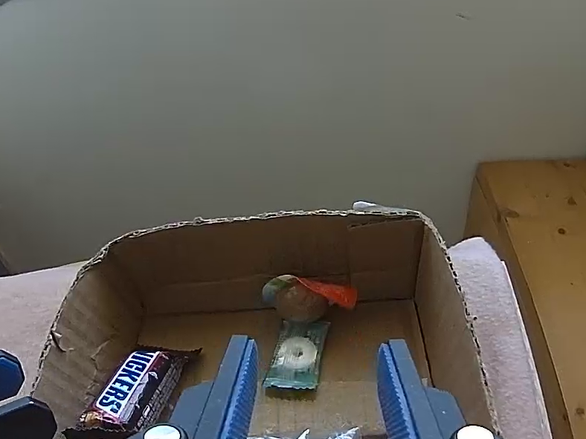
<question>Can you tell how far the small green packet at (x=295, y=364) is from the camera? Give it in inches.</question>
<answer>The distance between the lens and the small green packet at (x=295, y=364) is 8.4in.</answer>
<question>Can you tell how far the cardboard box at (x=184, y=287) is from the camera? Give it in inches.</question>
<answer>The distance between the lens and the cardboard box at (x=184, y=287) is 9.5in.</answer>
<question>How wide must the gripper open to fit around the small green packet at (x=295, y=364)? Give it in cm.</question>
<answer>The width across the small green packet at (x=295, y=364) works out to 2.3cm.</answer>
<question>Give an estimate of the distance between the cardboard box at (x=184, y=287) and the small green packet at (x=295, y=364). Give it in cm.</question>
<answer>Measured point to point, the cardboard box at (x=184, y=287) and the small green packet at (x=295, y=364) are 7.6cm apart.</answer>
